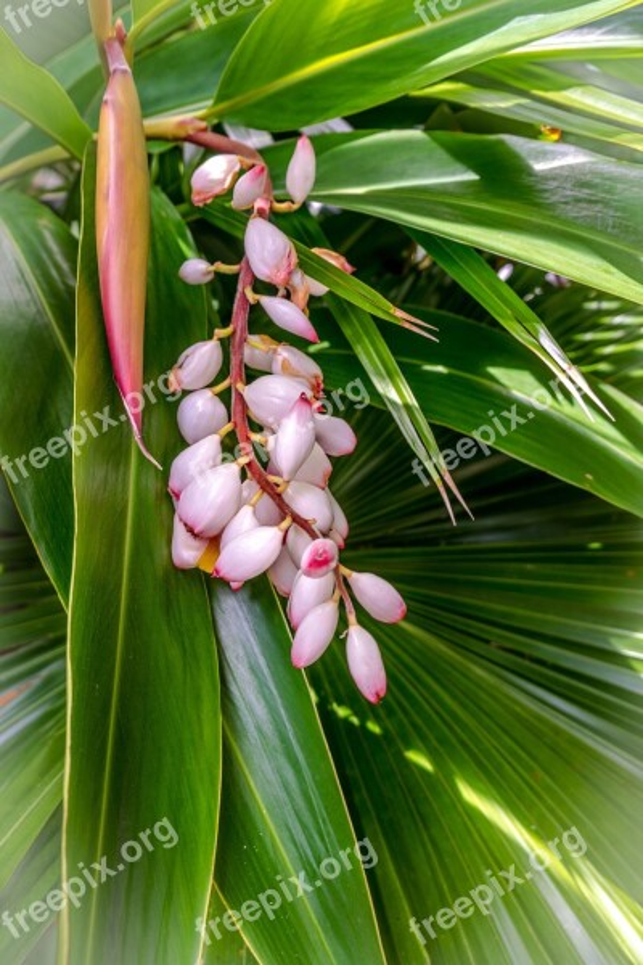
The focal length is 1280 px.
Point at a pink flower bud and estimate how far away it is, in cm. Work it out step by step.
Position in the image: (294, 438)
Endpoints: (285, 478), (304, 396)
Span in the image = √((304 − 285)² + (478 − 396)²) = 84 px
Actual span ≈ 3.5 cm
Depth = focal length × actual span / span in the image = 1280 × 3.5 / 84 = 53.3 cm
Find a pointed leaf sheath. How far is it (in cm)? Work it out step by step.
Position in the image: (122, 227)
Endpoints: (113, 37), (151, 459)
Span in the image = √((151 − 113)² + (459 − 37)²) = 424 px
Actual span ≈ 18.5 cm
Depth = focal length × actual span / span in the image = 1280 × 18.5 / 424 = 55.8 cm
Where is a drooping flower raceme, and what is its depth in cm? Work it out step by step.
Position in the image: (285, 436)
Endpoints: (227, 156), (304, 663)
Span in the image = √((304 − 227)² + (663 − 156)²) = 513 px
Actual span ≈ 22.1 cm
Depth = focal length × actual span / span in the image = 1280 × 22.1 / 513 = 55.1 cm
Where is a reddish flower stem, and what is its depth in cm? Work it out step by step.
Position in the image: (240, 399)
Endpoints: (243, 261), (304, 531)
Span in the image = √((304 − 243)² + (531 − 261)²) = 277 px
Actual span ≈ 12.2 cm
Depth = focal length × actual span / span in the image = 1280 × 12.2 / 277 = 56.4 cm
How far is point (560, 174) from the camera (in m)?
0.636
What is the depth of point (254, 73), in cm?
66.8
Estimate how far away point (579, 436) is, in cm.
64.3
